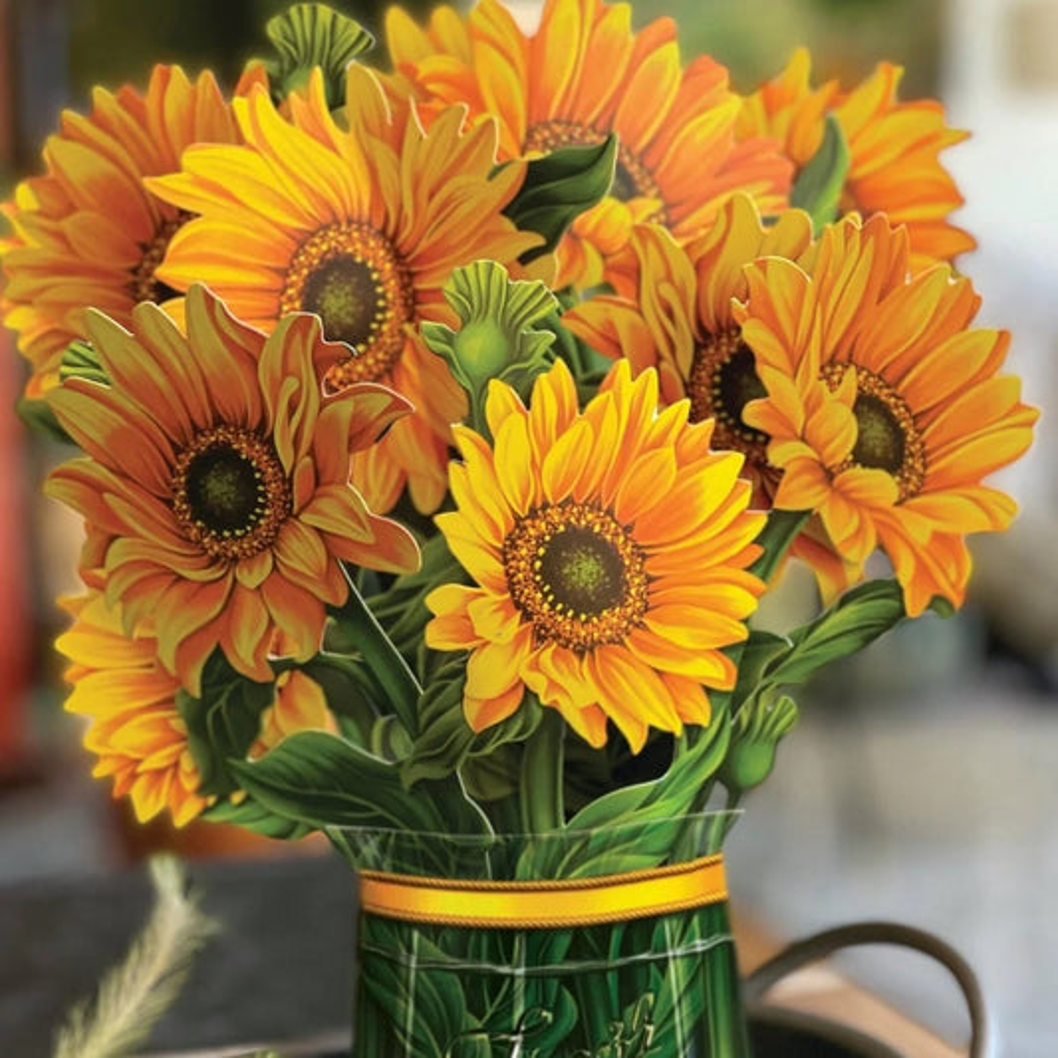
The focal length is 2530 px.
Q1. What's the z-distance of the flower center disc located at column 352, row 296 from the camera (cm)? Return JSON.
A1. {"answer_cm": 57}

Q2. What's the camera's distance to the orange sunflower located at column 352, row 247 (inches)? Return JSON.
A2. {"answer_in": 22}

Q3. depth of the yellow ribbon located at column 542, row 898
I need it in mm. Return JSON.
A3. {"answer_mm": 566}

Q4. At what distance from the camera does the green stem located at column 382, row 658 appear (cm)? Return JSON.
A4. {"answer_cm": 57}

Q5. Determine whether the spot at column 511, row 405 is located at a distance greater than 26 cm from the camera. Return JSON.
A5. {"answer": true}

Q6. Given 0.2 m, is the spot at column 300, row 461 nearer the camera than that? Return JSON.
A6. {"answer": false}

